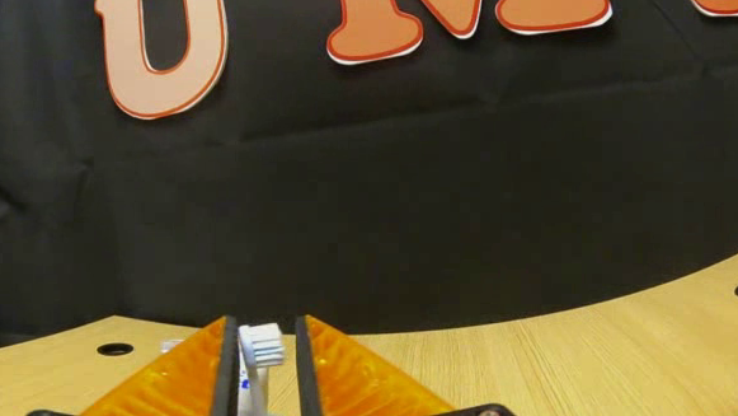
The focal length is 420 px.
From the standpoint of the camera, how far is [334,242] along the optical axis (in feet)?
1.556

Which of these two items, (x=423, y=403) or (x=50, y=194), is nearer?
(x=423, y=403)

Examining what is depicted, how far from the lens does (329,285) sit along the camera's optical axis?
1.602 ft

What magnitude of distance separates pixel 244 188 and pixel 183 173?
97 mm

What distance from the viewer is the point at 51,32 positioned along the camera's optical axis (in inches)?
18.92

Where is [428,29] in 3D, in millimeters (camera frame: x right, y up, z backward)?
(73, 208, -395)

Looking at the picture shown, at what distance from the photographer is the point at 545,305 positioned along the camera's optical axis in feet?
1.448

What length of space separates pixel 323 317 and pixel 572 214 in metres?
0.325

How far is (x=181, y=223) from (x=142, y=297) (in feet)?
0.555

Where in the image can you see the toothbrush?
(261, 386)

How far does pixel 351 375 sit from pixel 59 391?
16.07 inches

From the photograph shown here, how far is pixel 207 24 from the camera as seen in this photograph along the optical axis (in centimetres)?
44.5

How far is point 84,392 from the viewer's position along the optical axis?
31.5cm

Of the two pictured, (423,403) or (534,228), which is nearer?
(423,403)

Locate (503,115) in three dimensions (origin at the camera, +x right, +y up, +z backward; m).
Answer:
(0.146, 0.102, -0.404)

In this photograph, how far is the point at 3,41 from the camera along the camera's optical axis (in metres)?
0.453

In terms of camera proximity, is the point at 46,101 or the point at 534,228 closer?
the point at 534,228

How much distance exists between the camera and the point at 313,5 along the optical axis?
0.413 m
